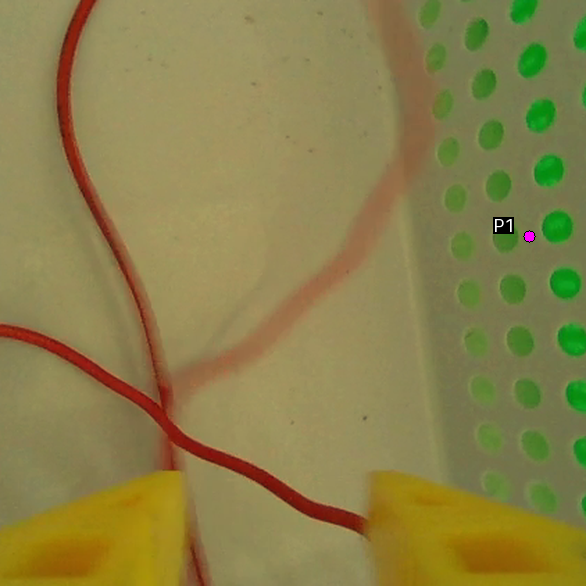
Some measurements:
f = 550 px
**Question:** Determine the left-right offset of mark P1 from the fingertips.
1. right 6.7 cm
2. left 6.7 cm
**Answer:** 1. right 6.7 cm

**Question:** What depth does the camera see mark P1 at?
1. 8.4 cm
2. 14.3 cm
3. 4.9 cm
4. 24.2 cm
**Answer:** 2. 14.3 cm

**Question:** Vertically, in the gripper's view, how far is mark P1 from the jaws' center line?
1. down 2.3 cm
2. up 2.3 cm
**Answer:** 2. up 2.3 cm

